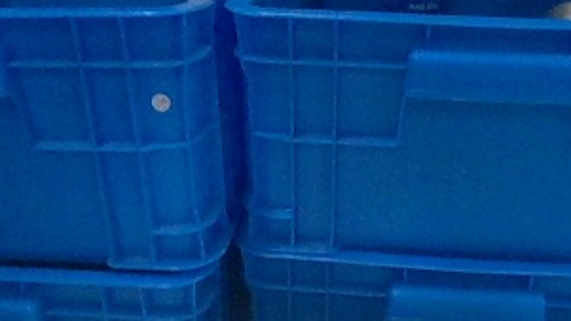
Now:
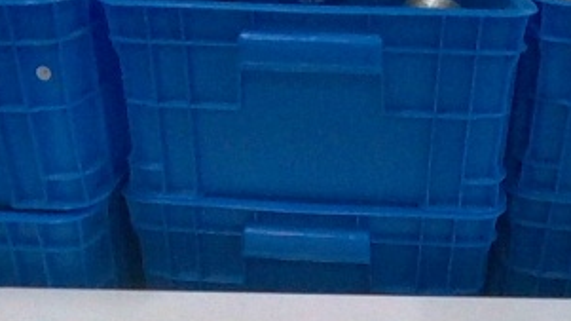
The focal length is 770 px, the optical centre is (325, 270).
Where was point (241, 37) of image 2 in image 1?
[412, 57]
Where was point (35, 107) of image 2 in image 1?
[147, 145]
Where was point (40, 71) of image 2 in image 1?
[157, 100]
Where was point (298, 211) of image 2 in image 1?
[460, 269]
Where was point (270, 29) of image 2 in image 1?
[450, 48]
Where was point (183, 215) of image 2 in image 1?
[312, 272]
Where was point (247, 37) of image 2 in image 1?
[420, 57]
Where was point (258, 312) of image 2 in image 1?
out of view
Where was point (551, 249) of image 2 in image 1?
out of view
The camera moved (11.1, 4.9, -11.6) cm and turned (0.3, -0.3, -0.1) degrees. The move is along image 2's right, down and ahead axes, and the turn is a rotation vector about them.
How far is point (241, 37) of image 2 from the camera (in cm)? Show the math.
In image 1: (412, 57)
Lens distortion: small
Corrected for the turn = (412, 57) rotated by (-0.3, 0.3, 0.1) degrees = (416, 61)
Parallax in x = 416 - 241 = 175 px
Pixels from centre = 416 - 325 = 91 px
Depth = (focal length * move right - pixels from centre * move ahead) / parallax = (770 * 11.1 - 91 * (-11.6)) / 175 = (8547 - (-1055.6)) / 175 = 9602.6 / 175 = 54.9 cm
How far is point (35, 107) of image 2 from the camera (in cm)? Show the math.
In image 1: (147, 145)
Lens distortion: small
Corrected for the turn = (147, 145) rotated by (-0.3, 0.3, 0.1) degrees = (152, 149)
Parallax in x = 152 - 35 = 117 px
Pixels from centre = 152 - 325 = -173 px
Depth = (focal length * move right - pixels from centre * move ahead) / parallax = (770 * 11.1 - (-173) * (-11.6)) / 117 = (8547 - 2006.8) / 117 = 6540.2 / 117 = 55.9 cm
